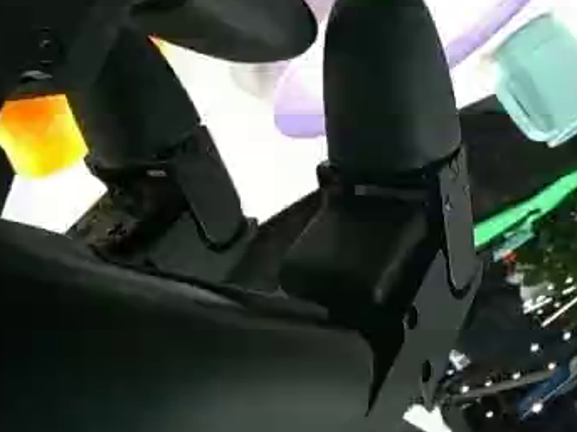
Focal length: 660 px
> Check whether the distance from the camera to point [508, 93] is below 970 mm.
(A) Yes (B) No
(A)
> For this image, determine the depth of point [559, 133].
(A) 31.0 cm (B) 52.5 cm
(B)
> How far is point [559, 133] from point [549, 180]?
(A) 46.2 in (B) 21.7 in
(B)
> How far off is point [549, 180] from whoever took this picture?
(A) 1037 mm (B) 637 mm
(A)
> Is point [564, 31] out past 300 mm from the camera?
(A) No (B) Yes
(B)
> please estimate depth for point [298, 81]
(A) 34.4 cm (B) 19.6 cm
(A)
